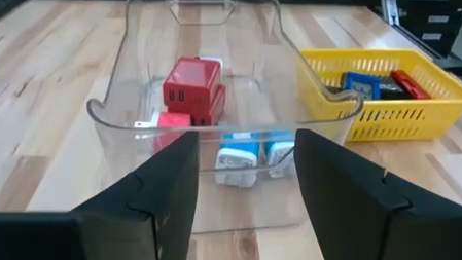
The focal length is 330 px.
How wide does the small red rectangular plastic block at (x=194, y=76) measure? 5.1 cm
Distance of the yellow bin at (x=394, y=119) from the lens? 32.3 cm
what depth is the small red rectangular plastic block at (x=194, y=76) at 33.7 cm
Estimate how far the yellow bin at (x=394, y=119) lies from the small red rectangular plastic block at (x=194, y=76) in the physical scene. 20.0 cm
